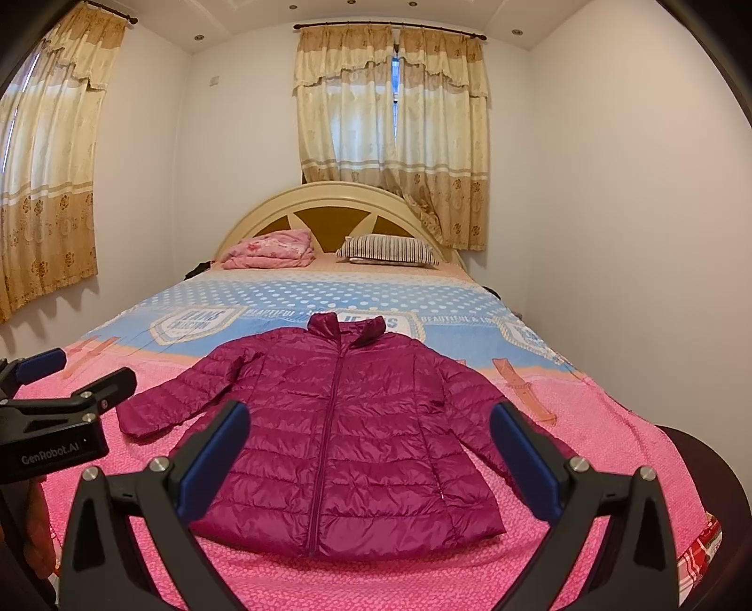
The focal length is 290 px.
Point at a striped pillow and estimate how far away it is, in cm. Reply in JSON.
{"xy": [374, 246], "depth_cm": 176.4}
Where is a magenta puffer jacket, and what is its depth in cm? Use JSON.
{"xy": [353, 465], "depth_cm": 34.3}
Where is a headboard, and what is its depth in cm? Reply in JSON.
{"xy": [335, 211], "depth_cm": 195.9}
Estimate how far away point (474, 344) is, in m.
0.755
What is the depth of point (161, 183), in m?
1.731
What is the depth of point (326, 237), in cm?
202.7
